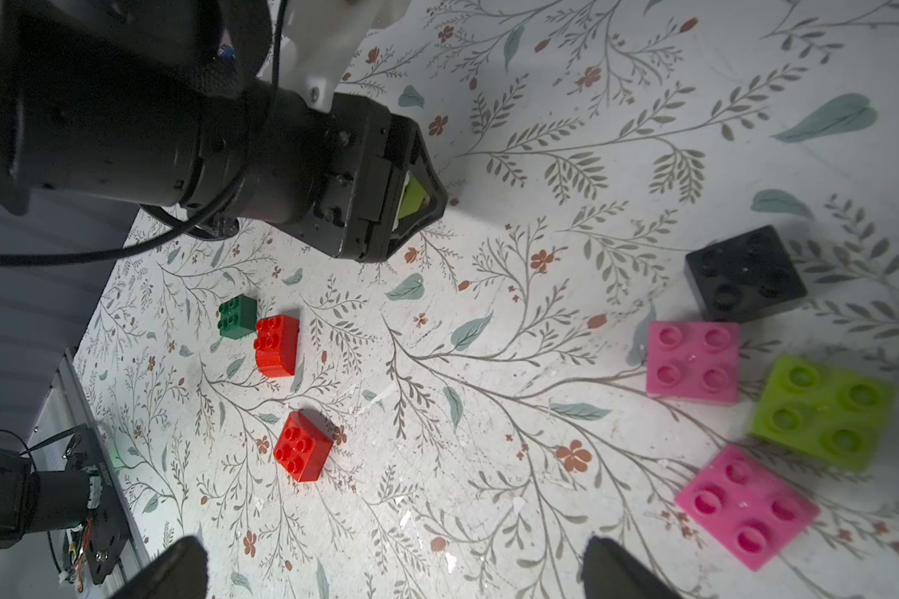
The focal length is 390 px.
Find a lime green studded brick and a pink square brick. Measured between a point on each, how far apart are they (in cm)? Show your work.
Lime green studded brick: at (823, 408), depth: about 14.4 cm
Pink square brick: at (746, 507), depth: about 14.9 cm
Offset across the image: about 4.3 cm
Depth offset = 14.9 - 14.4 = 0.5 cm
Distance = sqrt(offset across the image^2 + depth offset^2) = sqrt(4.3^2 + 0.5^2) = 4.3 cm
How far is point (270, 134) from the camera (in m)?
0.167
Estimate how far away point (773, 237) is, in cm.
16.2
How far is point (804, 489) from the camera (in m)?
0.155
